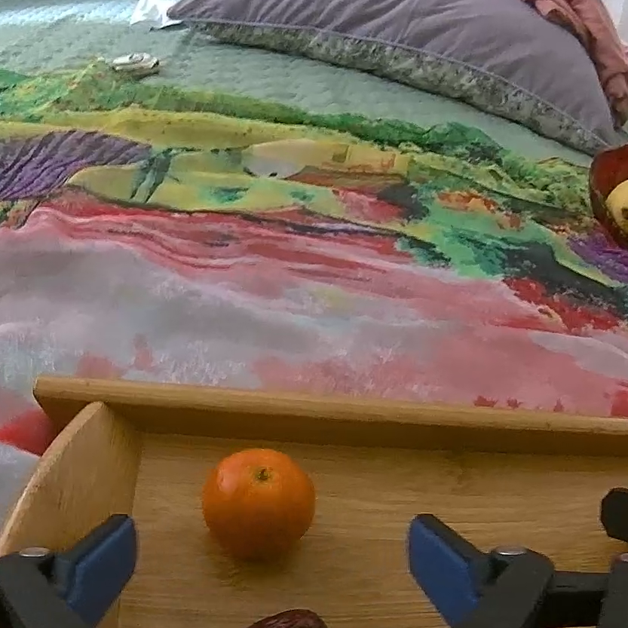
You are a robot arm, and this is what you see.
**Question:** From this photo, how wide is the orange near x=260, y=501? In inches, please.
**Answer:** I'd estimate 1.3 in.

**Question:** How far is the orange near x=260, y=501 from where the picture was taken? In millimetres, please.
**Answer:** Maybe 166 mm.

